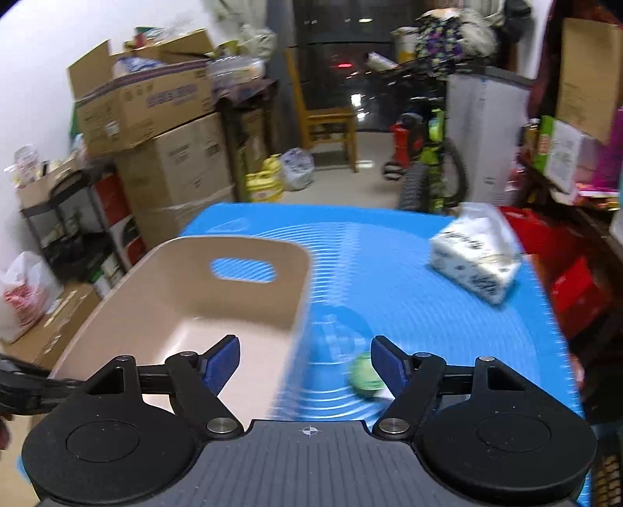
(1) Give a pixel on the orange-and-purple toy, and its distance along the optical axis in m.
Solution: no orange-and-purple toy in this image
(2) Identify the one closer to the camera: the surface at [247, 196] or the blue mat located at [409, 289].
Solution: the blue mat located at [409, 289]
